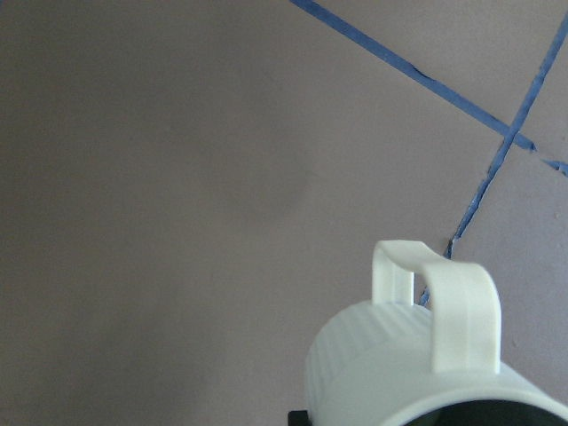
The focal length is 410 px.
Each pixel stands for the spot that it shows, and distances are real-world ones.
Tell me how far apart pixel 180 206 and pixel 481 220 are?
0.858 ft

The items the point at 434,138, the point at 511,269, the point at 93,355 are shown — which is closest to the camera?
the point at 93,355

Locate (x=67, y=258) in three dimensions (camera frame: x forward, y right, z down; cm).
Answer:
(31.2, -16.4, 3.3)

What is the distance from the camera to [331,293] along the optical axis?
35.2 cm

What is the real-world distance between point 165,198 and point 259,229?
0.077 meters

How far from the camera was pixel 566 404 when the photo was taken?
40.5 cm

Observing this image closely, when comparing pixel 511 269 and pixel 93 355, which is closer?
pixel 93 355

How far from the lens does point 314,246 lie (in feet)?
1.131

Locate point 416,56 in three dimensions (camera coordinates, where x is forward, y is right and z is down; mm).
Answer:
(342, 110, -132)

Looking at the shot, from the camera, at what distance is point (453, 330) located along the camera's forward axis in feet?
0.433

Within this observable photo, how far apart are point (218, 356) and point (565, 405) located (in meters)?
0.339

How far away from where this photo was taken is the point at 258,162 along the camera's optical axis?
32.9 centimetres

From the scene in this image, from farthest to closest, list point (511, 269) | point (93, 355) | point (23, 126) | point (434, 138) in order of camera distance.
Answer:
1. point (511, 269)
2. point (434, 138)
3. point (93, 355)
4. point (23, 126)

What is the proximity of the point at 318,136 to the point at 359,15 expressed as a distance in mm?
102

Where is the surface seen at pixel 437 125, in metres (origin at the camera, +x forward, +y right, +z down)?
(0.352, 0.131, -0.077)

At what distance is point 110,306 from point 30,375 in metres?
0.080

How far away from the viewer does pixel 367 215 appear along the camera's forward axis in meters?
0.350

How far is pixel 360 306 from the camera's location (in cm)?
20.6

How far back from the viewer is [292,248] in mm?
342

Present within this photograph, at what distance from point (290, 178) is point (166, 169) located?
98mm

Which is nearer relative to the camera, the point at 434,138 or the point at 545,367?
the point at 434,138

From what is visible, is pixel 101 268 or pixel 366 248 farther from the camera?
pixel 366 248

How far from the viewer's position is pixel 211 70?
1.035 ft
